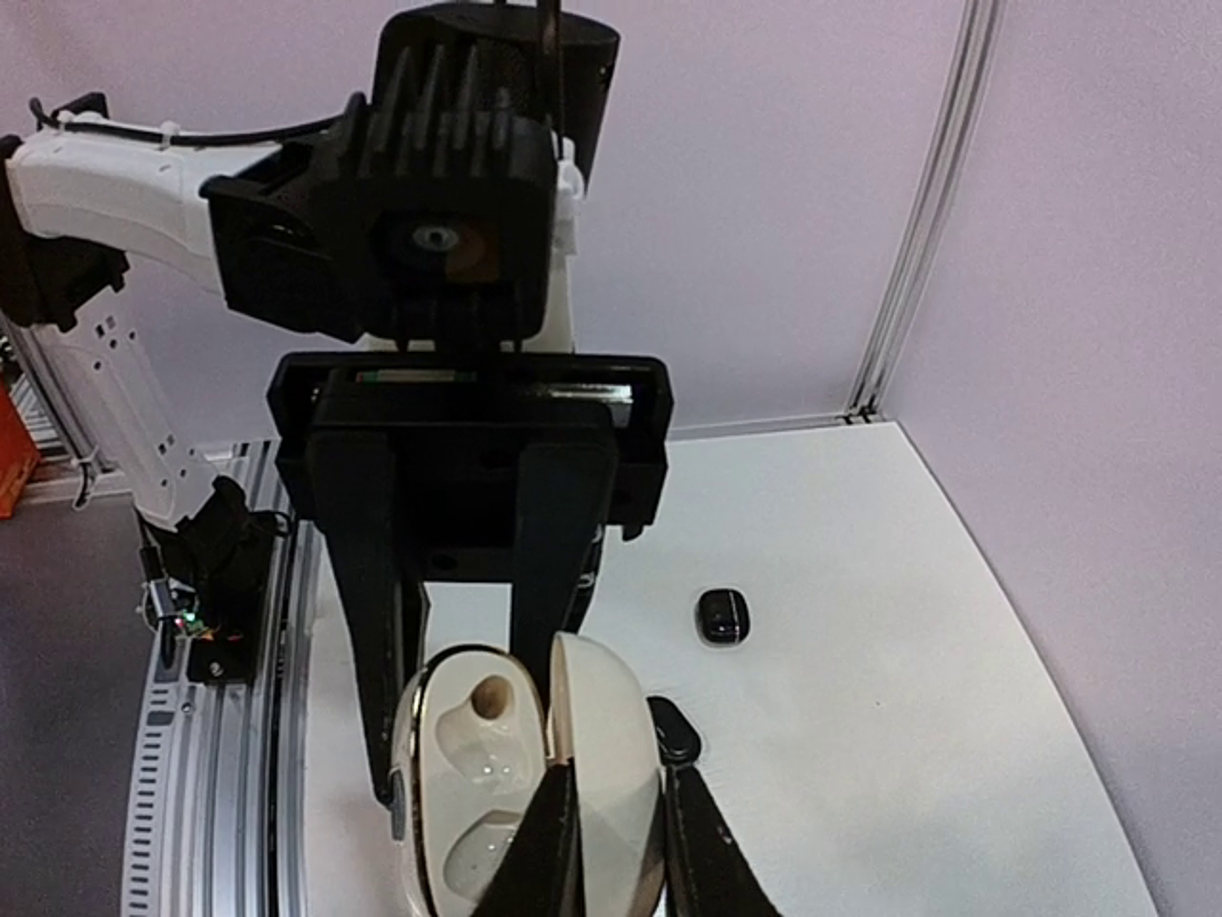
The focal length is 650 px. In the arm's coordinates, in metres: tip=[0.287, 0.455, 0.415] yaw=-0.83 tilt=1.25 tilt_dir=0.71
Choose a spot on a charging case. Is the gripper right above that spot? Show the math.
Charging case: at (478, 744)
Going straight down, the gripper lands at: (621, 792)
Gap right in the image ≈ -0.023 m
Gap up in the image ≈ 0.007 m
Image right, in the arm's axes = (cos(yaw), sin(yaw)) = (cos(-0.83), sin(-0.83)) = (0.675, -0.738)
Image up, in the arm's axes = (-sin(yaw), cos(yaw)) = (0.738, 0.675)
Move = gap right * image right + gap up * image up = -0.023 * (0.675, -0.738) + 0.007 * (0.738, 0.675) = (-0.010, 0.022) m
Goal = tip + move = (0.287, 0.455) + (-0.010, 0.022) = (0.277, 0.477) m
Length of the move = sqrt((-0.010)^2 + 0.022^2) = 0.024 m
Lined up (within 0.02 m)? 0.024 >= 0.02, so no
